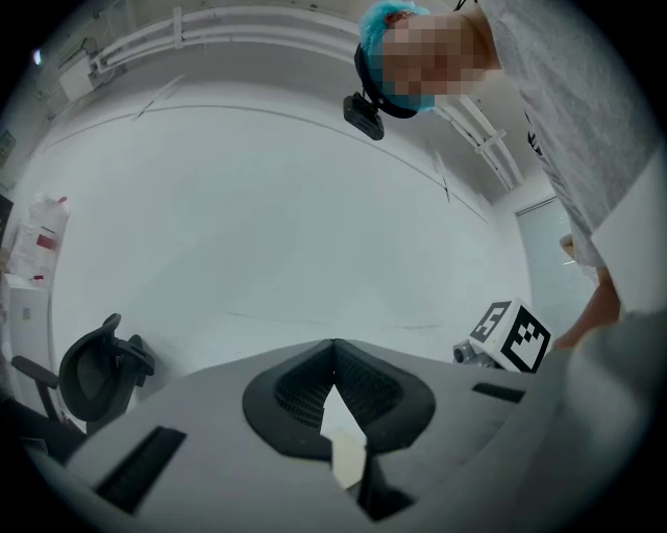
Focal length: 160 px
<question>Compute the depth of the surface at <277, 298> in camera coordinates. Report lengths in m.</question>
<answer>Approximately 0.532 meters.</answer>
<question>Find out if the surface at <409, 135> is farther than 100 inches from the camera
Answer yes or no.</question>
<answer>no</answer>
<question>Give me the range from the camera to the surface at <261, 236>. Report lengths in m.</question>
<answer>It's about 0.553 meters away.</answer>
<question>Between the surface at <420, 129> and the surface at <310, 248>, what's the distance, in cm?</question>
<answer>roughly 197.5 centimeters</answer>
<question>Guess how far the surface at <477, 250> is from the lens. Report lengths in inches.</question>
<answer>Its depth is about 43.7 inches.</answer>
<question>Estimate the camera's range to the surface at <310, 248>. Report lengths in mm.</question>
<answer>About 607 millimeters.</answer>
